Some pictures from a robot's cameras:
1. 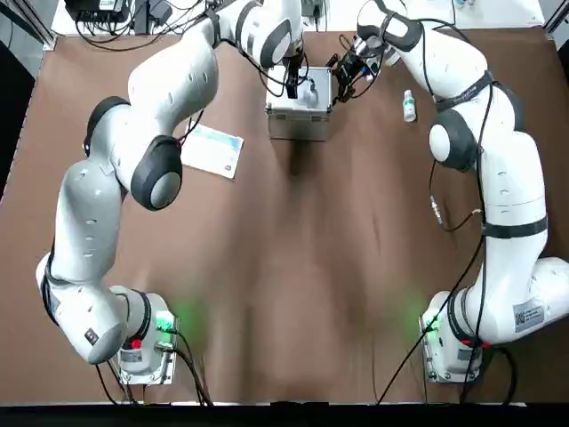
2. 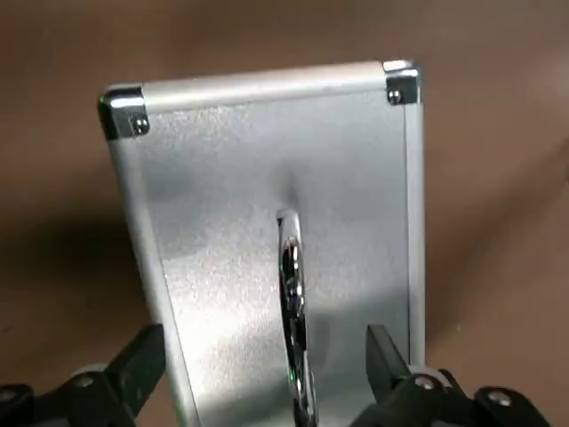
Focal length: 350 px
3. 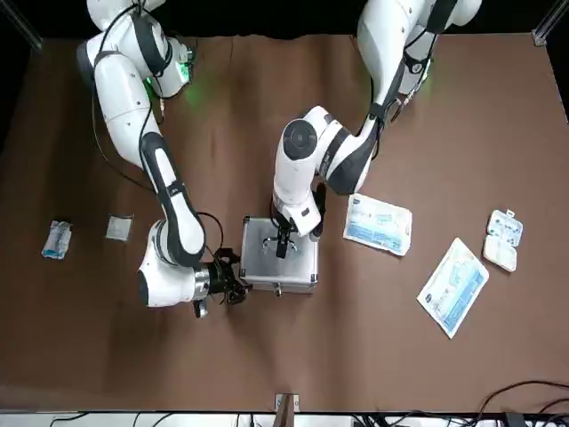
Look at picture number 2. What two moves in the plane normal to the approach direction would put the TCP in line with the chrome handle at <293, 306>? Right 1.1 cm, then up 0.9 cm.
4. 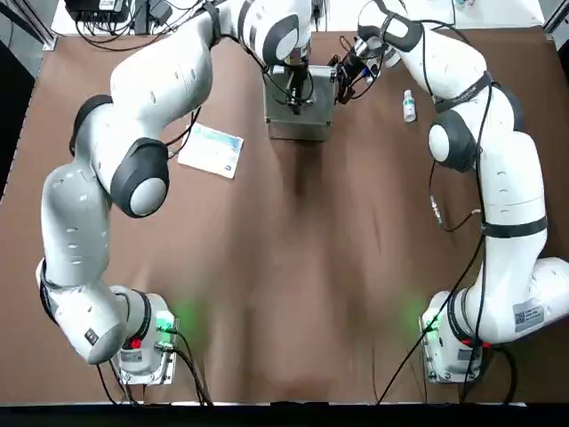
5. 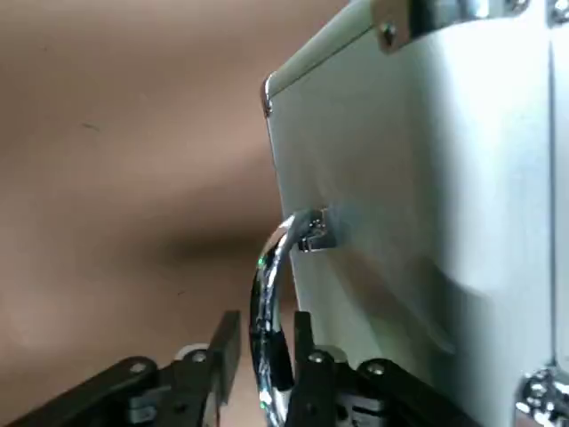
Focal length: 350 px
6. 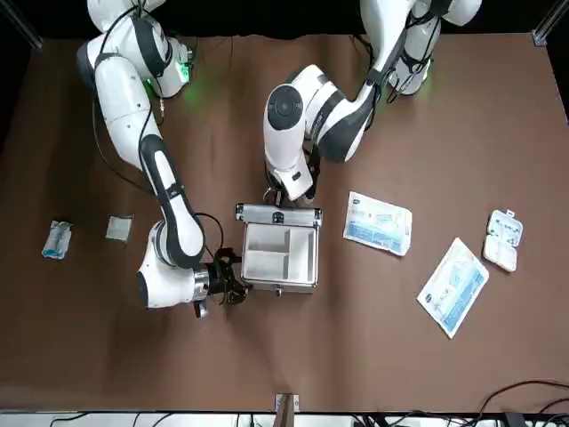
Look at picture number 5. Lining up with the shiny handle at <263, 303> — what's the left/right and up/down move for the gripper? Left 0.1 cm, then up 1.6 cm.
